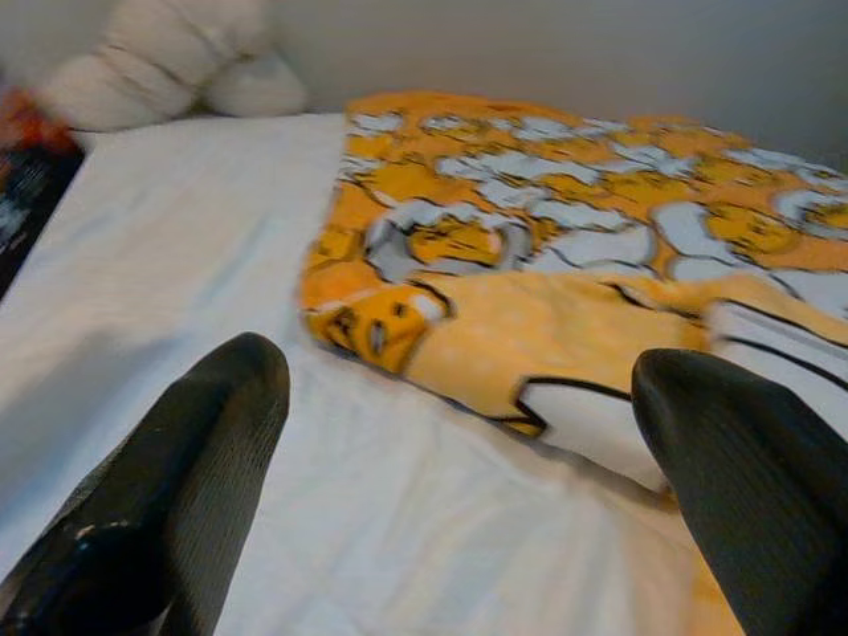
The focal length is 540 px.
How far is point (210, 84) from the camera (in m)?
1.023
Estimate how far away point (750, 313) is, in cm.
31.1
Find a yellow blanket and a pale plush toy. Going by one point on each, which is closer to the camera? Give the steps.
Yellow blanket: pixel (457, 188), depth ≈ 67.9 cm
Pale plush toy: pixel (168, 56), depth ≈ 95.7 cm
Compare the depths: 67.9 < 95.7
Closer: yellow blanket
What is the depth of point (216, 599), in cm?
7.1
